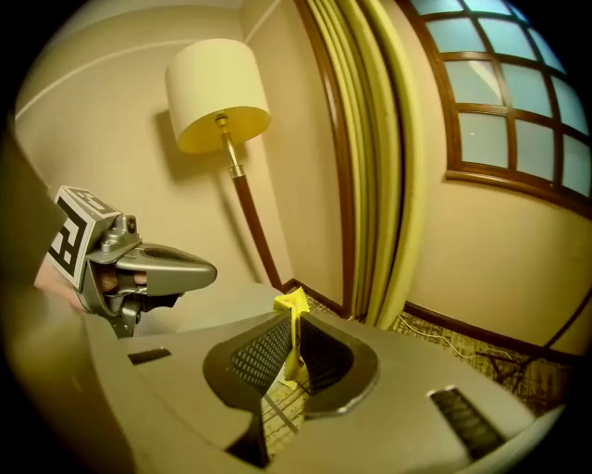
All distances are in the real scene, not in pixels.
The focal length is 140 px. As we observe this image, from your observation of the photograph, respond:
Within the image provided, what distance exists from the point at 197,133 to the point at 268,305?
0.758 meters

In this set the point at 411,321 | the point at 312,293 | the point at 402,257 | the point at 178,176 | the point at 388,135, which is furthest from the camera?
the point at 312,293

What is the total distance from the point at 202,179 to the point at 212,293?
75.1 cm

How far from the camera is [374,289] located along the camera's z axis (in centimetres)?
65.2

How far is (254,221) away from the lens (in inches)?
25.65

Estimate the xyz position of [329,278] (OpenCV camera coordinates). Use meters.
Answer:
(0.225, 0.263, 0.903)

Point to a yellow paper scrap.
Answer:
(292, 334)

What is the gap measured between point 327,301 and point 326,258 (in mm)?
399

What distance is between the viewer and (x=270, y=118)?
1.629 feet

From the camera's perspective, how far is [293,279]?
131.3cm

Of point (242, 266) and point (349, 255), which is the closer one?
point (349, 255)

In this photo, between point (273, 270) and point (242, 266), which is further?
point (242, 266)

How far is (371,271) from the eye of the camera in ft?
2.287

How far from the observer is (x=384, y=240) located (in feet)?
1.688

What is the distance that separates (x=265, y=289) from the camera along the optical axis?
56.9cm

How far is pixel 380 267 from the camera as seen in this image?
570mm

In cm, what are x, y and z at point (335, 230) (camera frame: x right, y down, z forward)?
(20.4, -4.2, 71.0)

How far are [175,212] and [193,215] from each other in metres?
0.106
